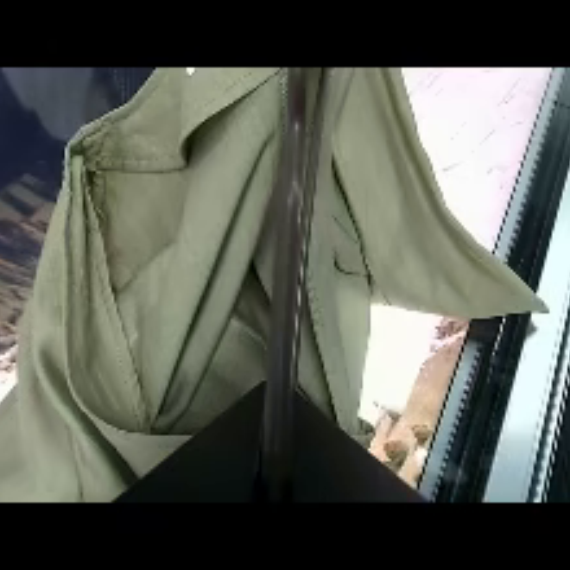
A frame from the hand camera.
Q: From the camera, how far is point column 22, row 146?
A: About 50 centimetres.
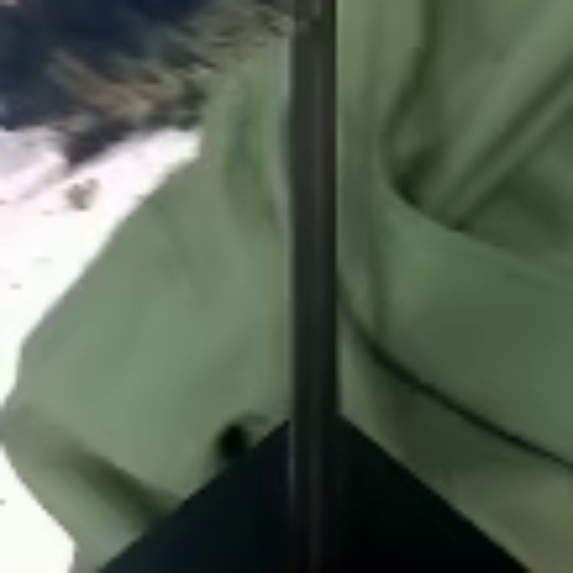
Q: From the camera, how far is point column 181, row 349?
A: About 43 centimetres.
